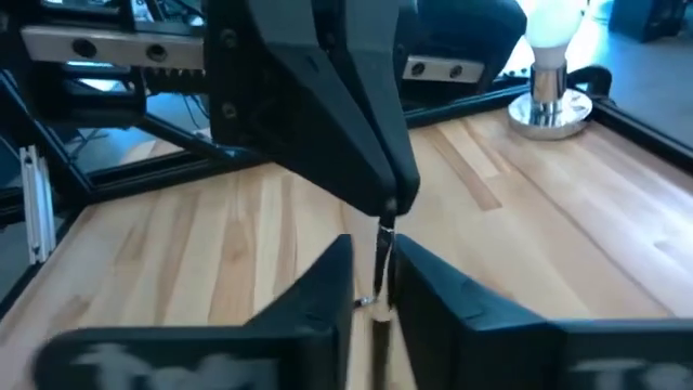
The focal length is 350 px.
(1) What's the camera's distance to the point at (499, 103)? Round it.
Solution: Somewhere near 0.52 metres.
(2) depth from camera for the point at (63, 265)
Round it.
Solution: 0.42 metres.
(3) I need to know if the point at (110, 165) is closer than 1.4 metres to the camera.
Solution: Yes
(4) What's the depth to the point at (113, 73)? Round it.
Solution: Depth: 0.12 metres.
